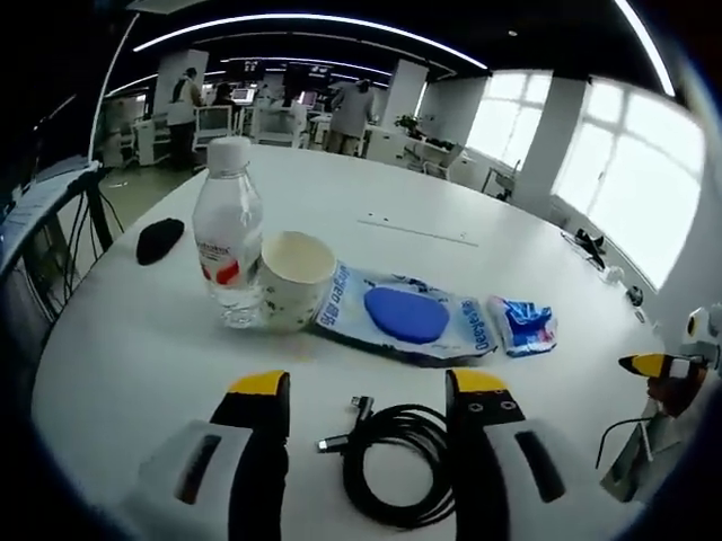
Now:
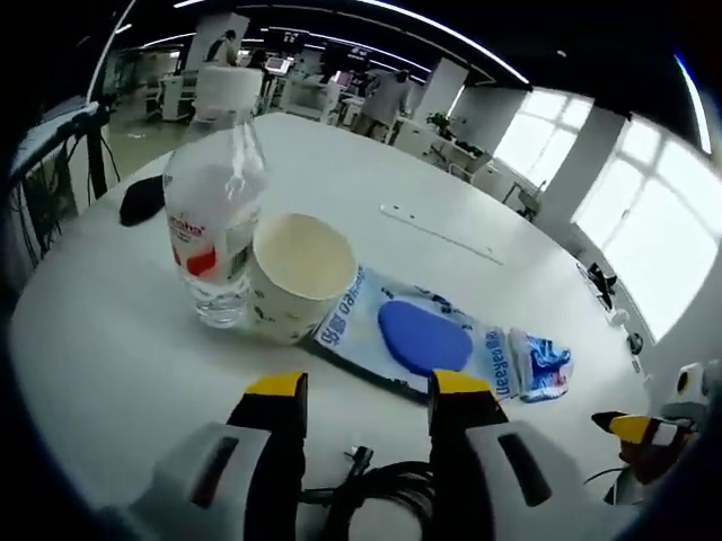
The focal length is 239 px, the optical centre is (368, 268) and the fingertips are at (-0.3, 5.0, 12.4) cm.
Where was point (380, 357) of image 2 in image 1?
[370, 331]
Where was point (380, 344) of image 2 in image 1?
[369, 321]
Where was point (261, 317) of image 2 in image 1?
[273, 309]
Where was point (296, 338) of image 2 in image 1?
[301, 323]
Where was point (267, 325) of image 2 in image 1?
[279, 315]
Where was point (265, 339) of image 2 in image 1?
[277, 330]
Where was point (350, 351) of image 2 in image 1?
[345, 328]
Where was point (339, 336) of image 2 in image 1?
[334, 319]
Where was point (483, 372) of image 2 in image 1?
[463, 334]
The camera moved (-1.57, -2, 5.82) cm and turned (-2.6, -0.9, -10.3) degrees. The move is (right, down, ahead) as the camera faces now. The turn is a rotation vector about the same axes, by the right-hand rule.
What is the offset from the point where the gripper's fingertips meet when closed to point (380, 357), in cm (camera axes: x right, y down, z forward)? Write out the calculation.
In image 1: (370, 331)
Lens distortion: too large to triangulate
Depth by eye: about 18.9 cm
Right of the camera: about 1.0 cm
Down from the camera: about 7.5 cm
Offset = (right, down, depth) - fingertips = (1.0, 7.5, 18.9) - (-0.3, 5.0, 12.4) = (1.3, 2.5, 6.5) cm
Between the fingers? no
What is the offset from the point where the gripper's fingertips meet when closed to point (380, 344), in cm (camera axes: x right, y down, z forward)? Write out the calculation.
In image 1: (369, 321)
Lens distortion: small
Corrected for the turn = (369, 321) rotated by (2.6, 0.9, 10.3) degrees = (364, 309)
Parallax in y = 309 - 344 = -35 px
Pixels from centre = 309 - 268 = 41 px
Depth = (focal length * move down - pixels from centre * move ahead) / parallax = (239 * (-2) - 41 * 5.82) / (-35) = (-478 - 238.62) / (-35) = -716.62 / (-35) = 20.5 cm
Right of the camera: about 1.1 cm
Down from the camera: about 6.8 cm
Offset = (right, down, depth) - fingertips = (1.1, 6.8, 20.5) - (-0.3, 5.0, 12.4) = (1.4, 1.8, 8.1) cm
Between the fingers? no
